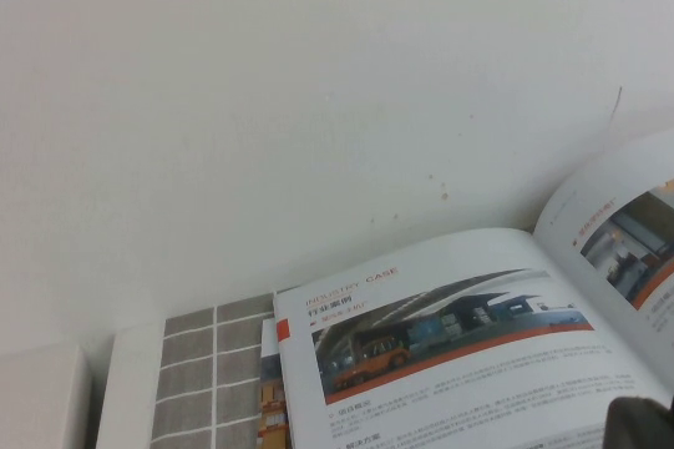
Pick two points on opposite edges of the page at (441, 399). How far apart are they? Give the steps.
Physical size ≈ 20.9 cm
Edges: (292, 419), (647, 372)
Apparent size = √((647 - 292)² + (419 - 372)²) = 358 px
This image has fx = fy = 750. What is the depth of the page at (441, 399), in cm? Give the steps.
Depth = focal length × physical size / apparent size = 750 × 20.9 / 358 = 43.8 cm
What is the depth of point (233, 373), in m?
0.519
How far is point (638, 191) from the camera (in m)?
0.528
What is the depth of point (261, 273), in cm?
59.4
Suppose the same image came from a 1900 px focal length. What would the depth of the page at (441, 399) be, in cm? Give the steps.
Depth = focal length × physical size / apparent size = 1900 × 20.9 / 358 = 110.9 cm
